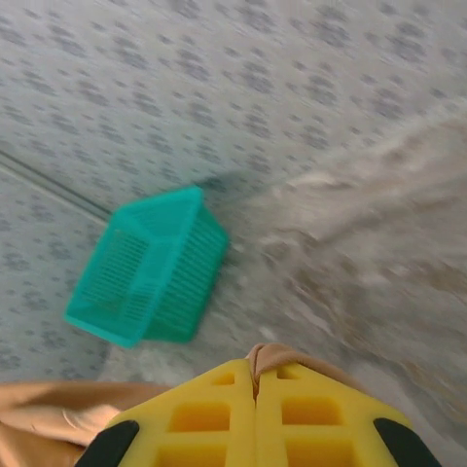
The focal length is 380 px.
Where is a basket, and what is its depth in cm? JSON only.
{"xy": [144, 287], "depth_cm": 79.0}
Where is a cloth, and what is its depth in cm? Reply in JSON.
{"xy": [17, 423], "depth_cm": 27.3}
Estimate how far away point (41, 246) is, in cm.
78.7
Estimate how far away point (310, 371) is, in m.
0.082
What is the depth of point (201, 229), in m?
0.590
